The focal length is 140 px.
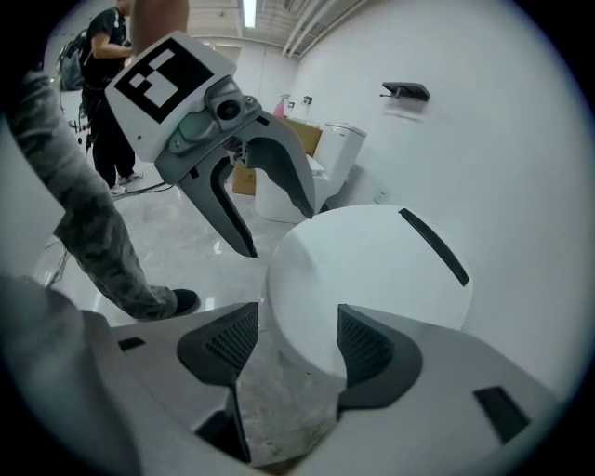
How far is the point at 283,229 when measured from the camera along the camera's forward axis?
3.289ft

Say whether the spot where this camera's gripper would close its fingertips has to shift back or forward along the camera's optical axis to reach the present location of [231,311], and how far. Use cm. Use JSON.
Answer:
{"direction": "back", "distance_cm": 3.5}

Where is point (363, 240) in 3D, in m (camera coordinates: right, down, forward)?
(0.145, 0.009, 0.283)

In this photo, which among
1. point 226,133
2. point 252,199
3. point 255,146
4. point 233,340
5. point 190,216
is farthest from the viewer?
point 252,199

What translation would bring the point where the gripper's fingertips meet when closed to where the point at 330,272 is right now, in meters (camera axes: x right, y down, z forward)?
(0.061, 0.005, 0.109)

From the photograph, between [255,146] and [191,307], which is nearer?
[255,146]

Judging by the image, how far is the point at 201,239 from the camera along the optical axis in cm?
72.2

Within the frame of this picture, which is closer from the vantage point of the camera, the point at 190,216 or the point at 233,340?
the point at 233,340

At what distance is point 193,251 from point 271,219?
1.837ft

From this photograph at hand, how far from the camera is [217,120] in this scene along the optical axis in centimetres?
8.2

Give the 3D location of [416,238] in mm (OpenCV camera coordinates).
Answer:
(331, 6, 320)

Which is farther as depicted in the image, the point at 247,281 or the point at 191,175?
the point at 247,281

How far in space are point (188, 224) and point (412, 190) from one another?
1293 mm

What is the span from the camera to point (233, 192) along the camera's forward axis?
1.156 m

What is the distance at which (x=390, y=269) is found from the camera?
0.791ft

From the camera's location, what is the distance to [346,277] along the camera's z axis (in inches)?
8.45

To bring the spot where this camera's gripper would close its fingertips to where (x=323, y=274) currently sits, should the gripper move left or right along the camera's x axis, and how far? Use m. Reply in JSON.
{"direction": "right", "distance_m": 0.048}

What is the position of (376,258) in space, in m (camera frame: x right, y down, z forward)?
(0.157, 0.044, 0.253)

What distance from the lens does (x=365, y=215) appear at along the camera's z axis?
0.349m

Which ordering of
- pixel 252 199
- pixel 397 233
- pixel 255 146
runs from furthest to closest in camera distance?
pixel 252 199 > pixel 397 233 > pixel 255 146

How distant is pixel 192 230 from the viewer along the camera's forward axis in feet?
2.443

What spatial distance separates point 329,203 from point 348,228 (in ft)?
3.294

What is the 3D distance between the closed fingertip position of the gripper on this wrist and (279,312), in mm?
68

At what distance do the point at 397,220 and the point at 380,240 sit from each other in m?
0.141

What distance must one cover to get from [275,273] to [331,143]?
93.5 cm

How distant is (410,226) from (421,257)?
12.2 centimetres

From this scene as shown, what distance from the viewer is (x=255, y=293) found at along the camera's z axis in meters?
0.613
